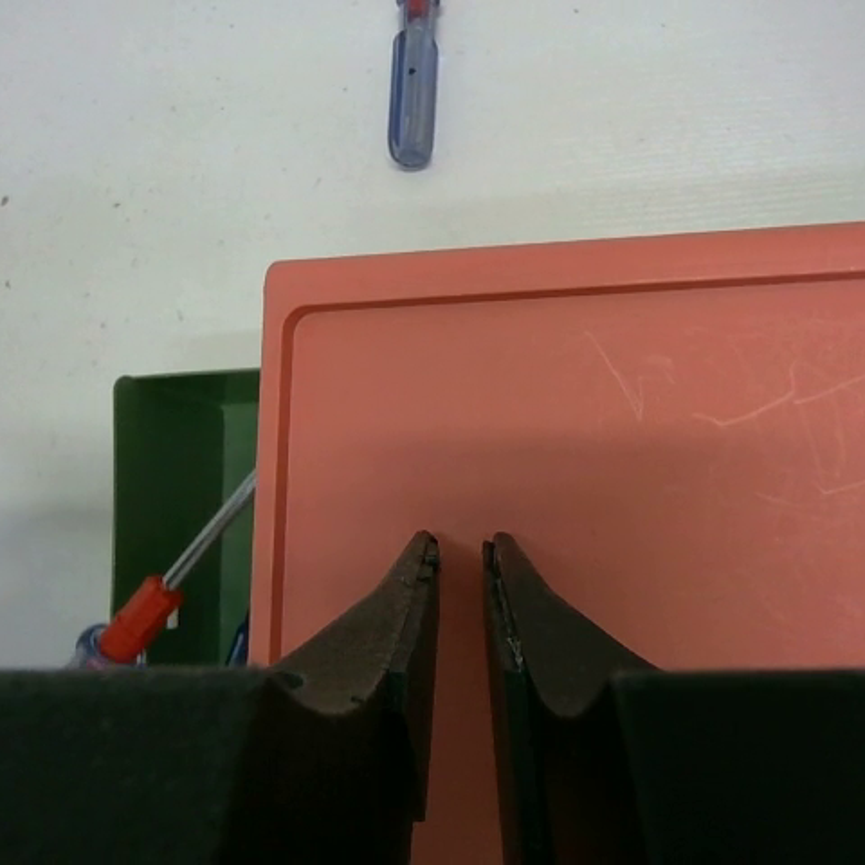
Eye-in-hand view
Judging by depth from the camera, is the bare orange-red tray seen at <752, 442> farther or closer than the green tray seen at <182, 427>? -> closer
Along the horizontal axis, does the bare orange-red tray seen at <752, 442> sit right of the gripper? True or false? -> true
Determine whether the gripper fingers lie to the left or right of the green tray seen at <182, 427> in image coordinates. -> right
